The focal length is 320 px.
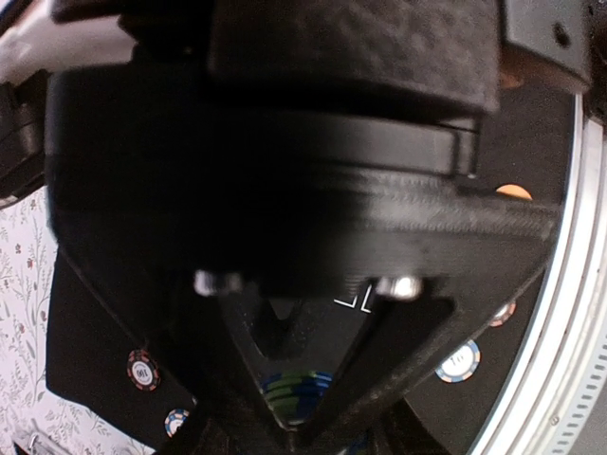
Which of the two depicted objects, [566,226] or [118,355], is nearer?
[566,226]

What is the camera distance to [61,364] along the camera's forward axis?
0.286 metres

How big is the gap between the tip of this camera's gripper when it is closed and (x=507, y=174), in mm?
246

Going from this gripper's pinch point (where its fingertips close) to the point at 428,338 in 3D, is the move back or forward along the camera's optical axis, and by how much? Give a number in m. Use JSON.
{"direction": "back", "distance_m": 0.042}

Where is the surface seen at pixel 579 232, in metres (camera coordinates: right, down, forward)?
(0.257, 0.008, 0.222)

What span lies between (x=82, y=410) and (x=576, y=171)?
0.622m

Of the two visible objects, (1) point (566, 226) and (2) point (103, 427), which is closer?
(1) point (566, 226)

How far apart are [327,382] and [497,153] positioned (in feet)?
0.809

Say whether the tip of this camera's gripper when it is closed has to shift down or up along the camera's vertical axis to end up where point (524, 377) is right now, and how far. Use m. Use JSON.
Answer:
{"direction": "down", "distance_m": 0.089}

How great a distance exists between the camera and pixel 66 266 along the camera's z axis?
11.48 inches

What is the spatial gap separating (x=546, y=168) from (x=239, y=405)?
302 mm

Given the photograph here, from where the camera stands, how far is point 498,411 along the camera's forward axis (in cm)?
22.6

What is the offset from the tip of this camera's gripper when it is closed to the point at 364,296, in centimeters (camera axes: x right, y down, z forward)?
(5.1, 0.7, 16.2)

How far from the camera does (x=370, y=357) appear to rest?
61 millimetres

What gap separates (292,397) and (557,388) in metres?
0.306

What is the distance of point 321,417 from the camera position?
66 mm

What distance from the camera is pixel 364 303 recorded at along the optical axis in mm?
255

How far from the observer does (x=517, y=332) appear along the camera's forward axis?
0.229m

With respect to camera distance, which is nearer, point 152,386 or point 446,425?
point 446,425

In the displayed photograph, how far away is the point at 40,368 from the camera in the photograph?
1.060 feet

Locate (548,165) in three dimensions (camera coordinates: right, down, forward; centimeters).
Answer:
(22.3, -5.2, 22.9)

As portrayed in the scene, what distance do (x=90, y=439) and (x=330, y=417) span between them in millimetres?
449

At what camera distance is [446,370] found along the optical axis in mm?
225

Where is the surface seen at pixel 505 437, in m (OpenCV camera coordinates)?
(0.197, 0.207, 0.222)

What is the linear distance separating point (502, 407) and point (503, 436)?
37mm
